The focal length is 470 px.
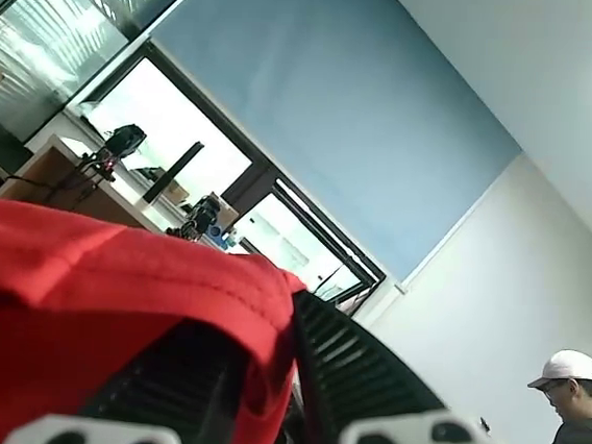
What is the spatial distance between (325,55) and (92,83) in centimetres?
113.3

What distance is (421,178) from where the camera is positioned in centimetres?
258.7

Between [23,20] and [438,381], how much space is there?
2652 mm

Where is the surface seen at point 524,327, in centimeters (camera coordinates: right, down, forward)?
(138.8, 64.2, 283.9)

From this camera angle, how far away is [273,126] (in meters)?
2.40

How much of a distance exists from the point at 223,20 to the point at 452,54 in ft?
3.97

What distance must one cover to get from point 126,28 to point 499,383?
278.7 cm

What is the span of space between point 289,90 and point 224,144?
16.96 inches

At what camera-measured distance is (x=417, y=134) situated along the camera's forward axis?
2.56m

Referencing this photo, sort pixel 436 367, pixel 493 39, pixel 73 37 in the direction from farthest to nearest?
pixel 436 367, pixel 493 39, pixel 73 37

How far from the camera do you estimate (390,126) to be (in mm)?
2521

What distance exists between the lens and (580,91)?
2161 millimetres

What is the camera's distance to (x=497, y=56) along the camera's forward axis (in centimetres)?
232.4

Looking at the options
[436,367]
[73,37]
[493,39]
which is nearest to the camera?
[73,37]

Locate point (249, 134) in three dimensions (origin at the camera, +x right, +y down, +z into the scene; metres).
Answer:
(-0.234, -0.440, 2.378)

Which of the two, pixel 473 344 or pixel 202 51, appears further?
pixel 473 344

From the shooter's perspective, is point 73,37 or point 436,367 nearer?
point 73,37

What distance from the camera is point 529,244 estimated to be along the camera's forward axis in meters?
2.80

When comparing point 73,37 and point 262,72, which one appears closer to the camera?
point 73,37

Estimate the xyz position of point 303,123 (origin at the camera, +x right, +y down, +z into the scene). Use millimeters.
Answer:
(41, -510, 2429)

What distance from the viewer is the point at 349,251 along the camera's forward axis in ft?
8.45

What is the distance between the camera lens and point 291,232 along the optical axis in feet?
8.69

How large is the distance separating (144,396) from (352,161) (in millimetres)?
2461
